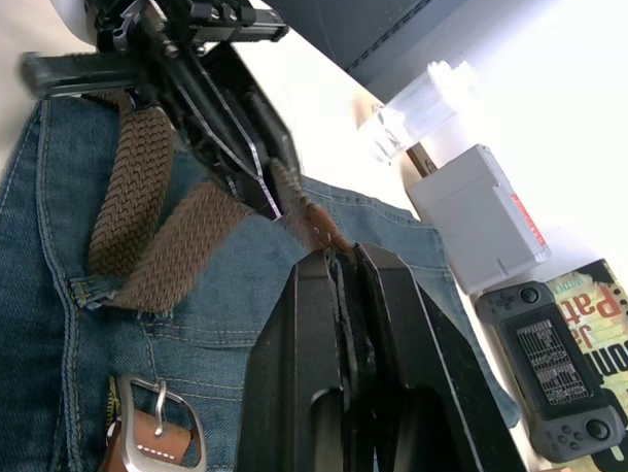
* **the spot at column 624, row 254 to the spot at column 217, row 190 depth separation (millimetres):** 369
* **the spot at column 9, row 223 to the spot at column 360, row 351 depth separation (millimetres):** 112
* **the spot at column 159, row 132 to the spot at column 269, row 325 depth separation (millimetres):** 135
